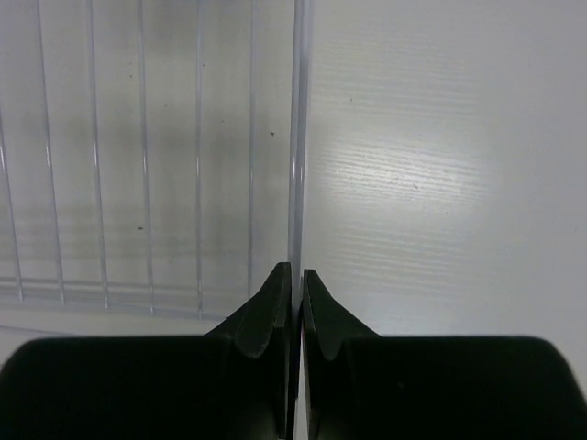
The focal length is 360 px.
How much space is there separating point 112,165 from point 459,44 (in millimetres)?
236

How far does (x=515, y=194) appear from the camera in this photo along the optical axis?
238 millimetres

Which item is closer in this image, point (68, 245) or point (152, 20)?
point (152, 20)

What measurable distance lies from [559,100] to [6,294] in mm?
396

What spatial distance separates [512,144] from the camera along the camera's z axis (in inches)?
9.16

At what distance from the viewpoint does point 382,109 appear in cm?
23.0

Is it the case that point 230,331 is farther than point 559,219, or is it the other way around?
point 559,219

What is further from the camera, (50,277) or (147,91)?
(50,277)

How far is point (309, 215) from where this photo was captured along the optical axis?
0.24m

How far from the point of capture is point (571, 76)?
0.741 ft

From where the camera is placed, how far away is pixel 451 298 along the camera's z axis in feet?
0.82

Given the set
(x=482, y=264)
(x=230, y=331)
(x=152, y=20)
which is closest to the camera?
(x=230, y=331)

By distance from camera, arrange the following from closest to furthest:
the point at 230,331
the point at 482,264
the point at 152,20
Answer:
the point at 230,331 < the point at 152,20 < the point at 482,264

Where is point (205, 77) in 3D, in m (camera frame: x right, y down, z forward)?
(-0.060, -0.093, 0.228)

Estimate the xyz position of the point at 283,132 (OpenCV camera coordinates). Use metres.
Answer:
(-0.011, -0.059, 0.233)

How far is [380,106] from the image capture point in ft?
0.75

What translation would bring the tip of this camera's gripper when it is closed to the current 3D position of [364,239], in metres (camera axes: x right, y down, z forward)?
(0.046, -0.011, 0.094)

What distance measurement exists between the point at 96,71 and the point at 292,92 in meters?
0.13

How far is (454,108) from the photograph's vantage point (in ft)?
0.75

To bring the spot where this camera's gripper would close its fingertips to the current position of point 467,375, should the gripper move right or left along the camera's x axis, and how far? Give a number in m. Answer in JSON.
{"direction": "right", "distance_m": 0.018}

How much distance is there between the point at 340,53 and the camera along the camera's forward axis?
22.5 centimetres

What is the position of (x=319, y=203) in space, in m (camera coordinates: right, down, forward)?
(0.013, -0.014, 0.239)

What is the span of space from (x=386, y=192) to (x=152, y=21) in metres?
0.18

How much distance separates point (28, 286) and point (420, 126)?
0.29m

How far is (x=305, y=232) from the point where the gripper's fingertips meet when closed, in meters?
0.10

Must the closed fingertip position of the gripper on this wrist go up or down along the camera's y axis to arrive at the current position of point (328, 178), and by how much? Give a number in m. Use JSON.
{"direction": "up", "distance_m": 0.052}
